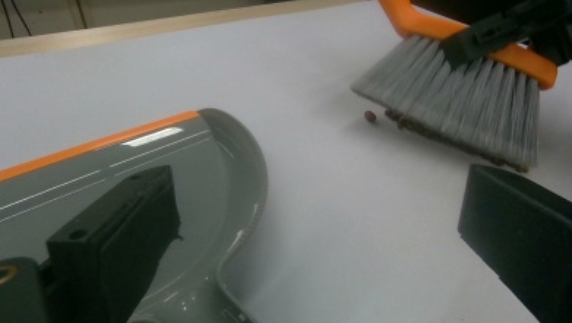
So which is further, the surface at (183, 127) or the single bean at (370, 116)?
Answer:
The single bean at (370, 116).
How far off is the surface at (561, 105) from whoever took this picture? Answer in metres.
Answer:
0.357 m.
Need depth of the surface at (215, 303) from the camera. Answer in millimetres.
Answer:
149 mm.
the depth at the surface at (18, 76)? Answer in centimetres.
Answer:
27.1 cm.
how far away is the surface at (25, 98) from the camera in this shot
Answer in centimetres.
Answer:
25.0 cm.
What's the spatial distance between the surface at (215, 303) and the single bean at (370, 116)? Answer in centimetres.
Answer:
20.5 cm.
